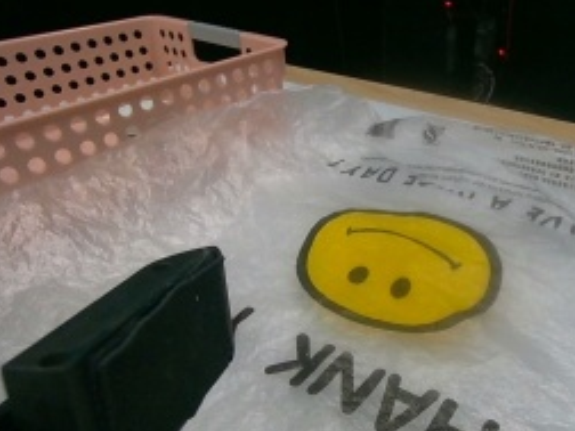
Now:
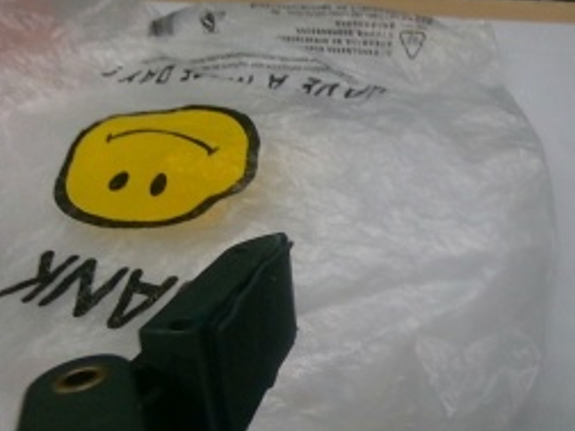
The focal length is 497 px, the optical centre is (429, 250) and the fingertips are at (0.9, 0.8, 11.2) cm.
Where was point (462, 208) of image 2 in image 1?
out of view
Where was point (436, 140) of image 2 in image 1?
out of view
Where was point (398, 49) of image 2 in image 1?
out of view
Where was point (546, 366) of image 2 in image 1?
out of view
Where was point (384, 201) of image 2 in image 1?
out of view
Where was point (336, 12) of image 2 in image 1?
[559, 149]
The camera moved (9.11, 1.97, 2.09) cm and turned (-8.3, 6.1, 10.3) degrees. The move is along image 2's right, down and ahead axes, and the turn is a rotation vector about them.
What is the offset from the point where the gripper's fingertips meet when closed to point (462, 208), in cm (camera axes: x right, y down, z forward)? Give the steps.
Match in image 1: out of view, so can't triangulate
Depth by eye ~ 21.1 cm
Right of the camera = (x - centre x) * depth / focal length = (462 - 429) * 21.1 / 497 = 1.4 cm
Down from the camera = (y - centre y) * depth / focal length = (208 - 250) * 21.1 / 497 = -1.8 cm
Offset = (right, down, depth) - fingertips = (1.4, -1.8, 21.1) - (0.9, 0.8, 11.2) = (0.5, -2.6, 9.9) cm
Between the fingers? no
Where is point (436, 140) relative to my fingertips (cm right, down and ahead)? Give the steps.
Match in image 1: out of view, so can't triangulate
Depth by eye ~ 23.8 cm
Right of the camera = (x - centre x) * depth / focal length = (436 - 429) * 23.8 / 497 = 0.3 cm
Down from the camera = (y - centre y) * depth / focal length = (140 - 250) * 23.8 / 497 = -5.3 cm
Offset = (right, down, depth) - fingertips = (0.3, -5.3, 23.8) - (0.9, 0.8, 11.2) = (-0.6, -6.1, 12.6) cm
Between the fingers? no
